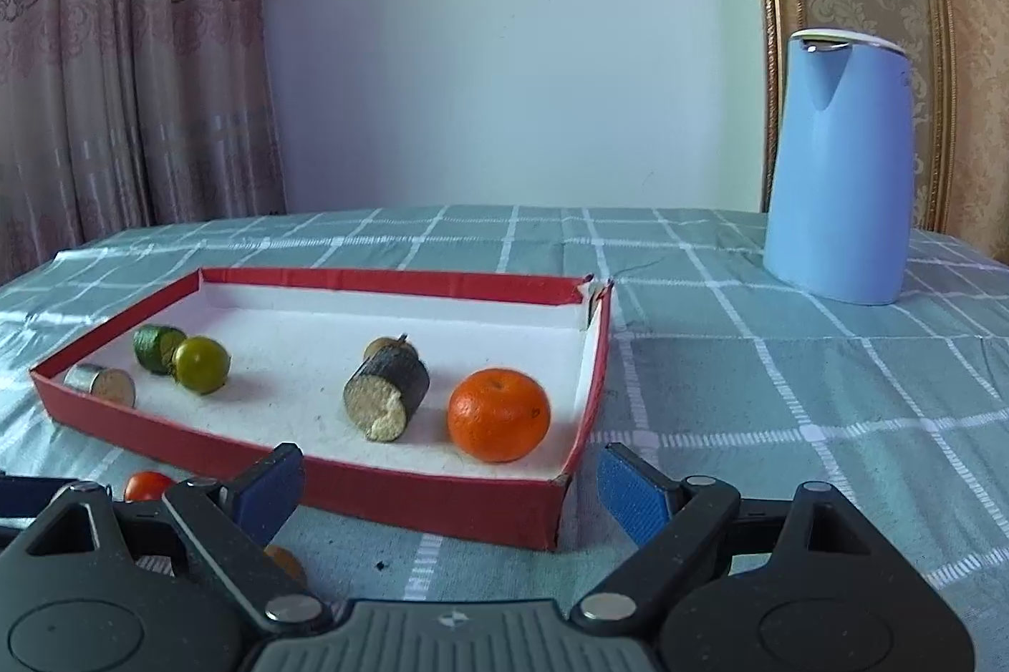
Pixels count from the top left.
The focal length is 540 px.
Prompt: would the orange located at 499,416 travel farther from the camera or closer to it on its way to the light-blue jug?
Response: farther

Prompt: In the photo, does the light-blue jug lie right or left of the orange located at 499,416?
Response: right

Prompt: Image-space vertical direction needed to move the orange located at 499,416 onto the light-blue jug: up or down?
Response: up

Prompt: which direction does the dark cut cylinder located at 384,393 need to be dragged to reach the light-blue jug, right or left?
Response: right

